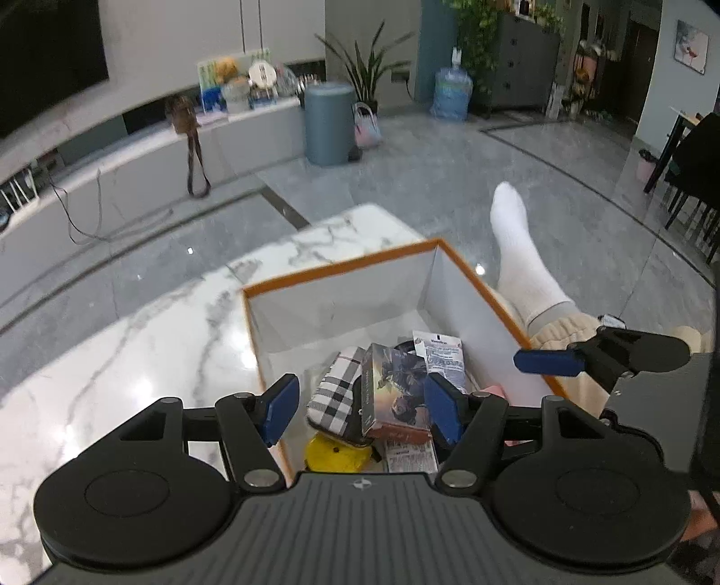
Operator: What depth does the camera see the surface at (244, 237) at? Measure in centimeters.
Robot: 119.8
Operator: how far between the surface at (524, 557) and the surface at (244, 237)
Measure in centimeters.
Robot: 128.4
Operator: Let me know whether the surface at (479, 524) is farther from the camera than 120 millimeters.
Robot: Nope
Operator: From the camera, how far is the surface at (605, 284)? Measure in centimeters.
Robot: 107.0
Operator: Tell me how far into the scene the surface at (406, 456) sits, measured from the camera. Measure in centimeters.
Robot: 26.3
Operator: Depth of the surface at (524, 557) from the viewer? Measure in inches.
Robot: 1.5
